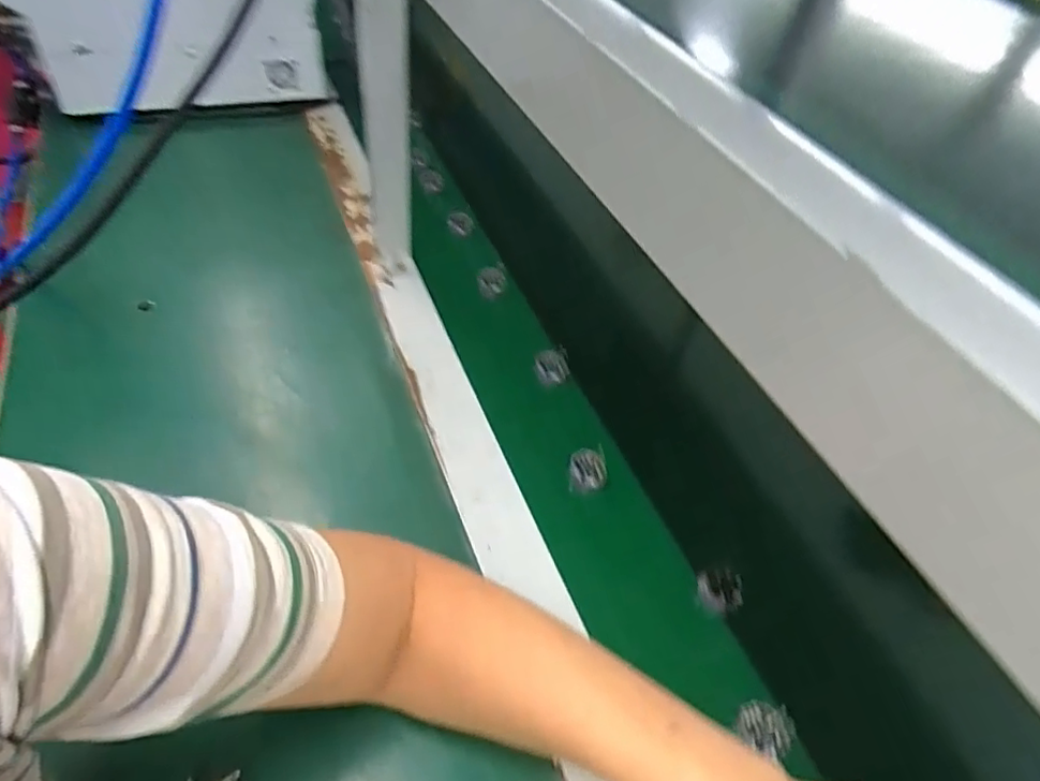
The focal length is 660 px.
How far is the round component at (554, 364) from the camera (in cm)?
58.8
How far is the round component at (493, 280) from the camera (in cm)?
67.1
